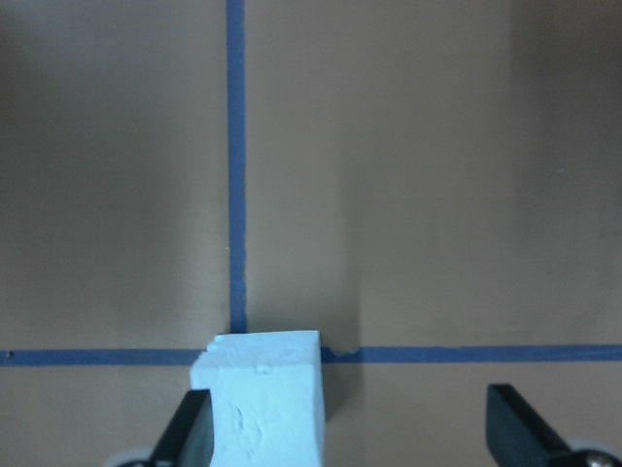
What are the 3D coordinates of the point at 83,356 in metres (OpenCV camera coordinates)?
(-0.138, 0.074, 0.270)

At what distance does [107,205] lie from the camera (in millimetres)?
263

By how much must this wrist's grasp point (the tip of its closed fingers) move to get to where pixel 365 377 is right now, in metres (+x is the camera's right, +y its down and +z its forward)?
(0.019, 0.027, 0.106)

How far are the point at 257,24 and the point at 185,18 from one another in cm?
4.1

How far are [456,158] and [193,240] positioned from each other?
0.516ft

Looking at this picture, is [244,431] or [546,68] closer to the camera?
[244,431]

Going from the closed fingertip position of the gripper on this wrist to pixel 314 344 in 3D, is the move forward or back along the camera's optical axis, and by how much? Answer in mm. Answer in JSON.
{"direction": "forward", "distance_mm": 79}

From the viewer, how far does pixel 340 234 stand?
0.853 feet

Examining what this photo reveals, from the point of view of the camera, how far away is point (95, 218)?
0.264 m

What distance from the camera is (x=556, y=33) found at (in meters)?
0.248

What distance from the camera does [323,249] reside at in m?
0.261

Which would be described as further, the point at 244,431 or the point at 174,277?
the point at 174,277

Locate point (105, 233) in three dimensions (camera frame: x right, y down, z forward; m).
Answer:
(-0.121, 0.000, 0.264)

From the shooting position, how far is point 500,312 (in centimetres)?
26.0

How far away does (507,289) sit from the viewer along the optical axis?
0.259 m

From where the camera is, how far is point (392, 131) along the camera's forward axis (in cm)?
25.5

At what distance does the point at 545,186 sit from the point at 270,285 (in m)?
0.166

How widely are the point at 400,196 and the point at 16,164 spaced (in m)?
0.224

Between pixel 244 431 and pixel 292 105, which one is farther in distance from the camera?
pixel 292 105

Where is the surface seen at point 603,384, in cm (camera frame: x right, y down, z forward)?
(16.9, 8.8, 26.2)

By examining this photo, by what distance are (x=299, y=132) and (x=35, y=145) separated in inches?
6.06

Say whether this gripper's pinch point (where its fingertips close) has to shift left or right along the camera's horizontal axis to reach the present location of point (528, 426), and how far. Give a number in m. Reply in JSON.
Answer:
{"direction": "right", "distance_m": 0.044}

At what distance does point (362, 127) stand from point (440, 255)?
0.279 ft

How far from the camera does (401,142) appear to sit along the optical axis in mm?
255

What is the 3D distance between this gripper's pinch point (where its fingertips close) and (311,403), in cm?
4.9
